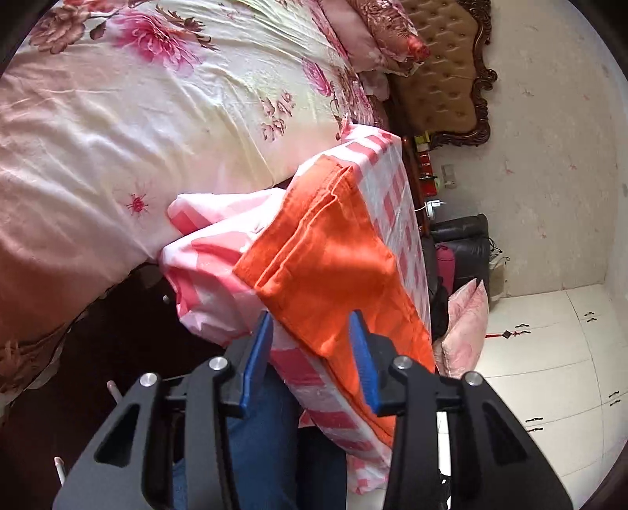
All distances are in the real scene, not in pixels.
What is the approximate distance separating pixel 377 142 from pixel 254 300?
412 millimetres

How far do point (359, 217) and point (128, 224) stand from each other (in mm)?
235

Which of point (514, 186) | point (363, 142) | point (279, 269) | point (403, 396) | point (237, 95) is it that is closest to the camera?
point (403, 396)

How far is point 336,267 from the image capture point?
18.9 cm

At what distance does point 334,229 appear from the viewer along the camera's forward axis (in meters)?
0.201

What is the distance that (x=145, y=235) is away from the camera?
7.57 inches

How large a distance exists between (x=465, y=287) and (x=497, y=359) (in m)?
0.624

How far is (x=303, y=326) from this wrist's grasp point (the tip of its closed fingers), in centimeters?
3.0

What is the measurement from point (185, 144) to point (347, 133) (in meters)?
0.532

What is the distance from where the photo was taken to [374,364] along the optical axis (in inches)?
3.08

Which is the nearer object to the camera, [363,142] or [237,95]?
[237,95]

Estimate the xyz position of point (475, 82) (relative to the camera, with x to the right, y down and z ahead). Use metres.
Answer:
(1.016, -1.102, 0.949)

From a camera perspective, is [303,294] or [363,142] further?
[363,142]

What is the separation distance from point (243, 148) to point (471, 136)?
153.8 centimetres

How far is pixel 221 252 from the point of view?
16.3 centimetres

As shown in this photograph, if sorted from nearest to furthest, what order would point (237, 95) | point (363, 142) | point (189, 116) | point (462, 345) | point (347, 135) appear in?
point (189, 116) < point (237, 95) < point (363, 142) < point (347, 135) < point (462, 345)

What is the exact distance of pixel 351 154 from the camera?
322 mm

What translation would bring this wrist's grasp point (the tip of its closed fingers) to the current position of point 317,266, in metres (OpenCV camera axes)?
(0.003, -0.029, 0.039)

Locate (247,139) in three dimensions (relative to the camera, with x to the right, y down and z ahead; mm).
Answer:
(-95, -170, 309)

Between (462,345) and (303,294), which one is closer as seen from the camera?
(303,294)

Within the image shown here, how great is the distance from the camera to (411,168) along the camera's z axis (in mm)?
1139

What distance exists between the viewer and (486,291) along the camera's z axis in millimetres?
1322

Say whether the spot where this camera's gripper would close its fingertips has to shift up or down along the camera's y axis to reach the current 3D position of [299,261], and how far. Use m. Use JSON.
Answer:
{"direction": "up", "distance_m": 0.032}

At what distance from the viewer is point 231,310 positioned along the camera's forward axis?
0.197 m

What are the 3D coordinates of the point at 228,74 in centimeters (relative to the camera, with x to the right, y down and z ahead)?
(-12.7, -27.4, 26.8)

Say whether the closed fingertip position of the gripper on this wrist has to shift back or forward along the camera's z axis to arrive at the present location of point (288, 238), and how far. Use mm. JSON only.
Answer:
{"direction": "forward", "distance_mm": 25}

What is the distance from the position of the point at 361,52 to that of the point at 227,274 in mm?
1146
